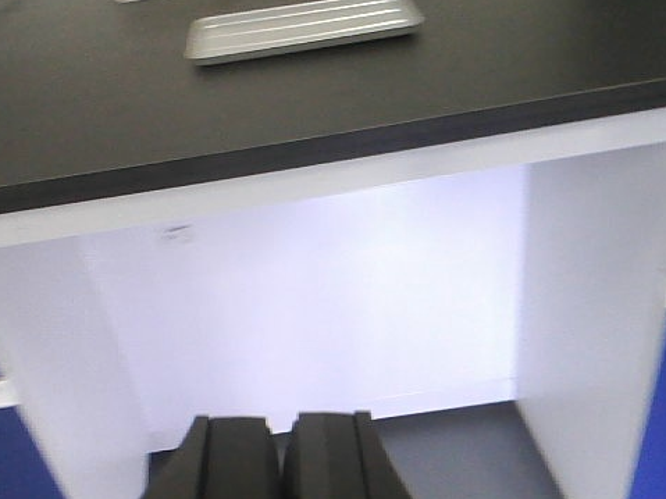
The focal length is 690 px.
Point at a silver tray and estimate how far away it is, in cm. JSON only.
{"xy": [321, 24], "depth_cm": 76.2}
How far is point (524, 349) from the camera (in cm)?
115.7
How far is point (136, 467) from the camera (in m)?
1.128
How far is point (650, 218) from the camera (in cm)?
68.1
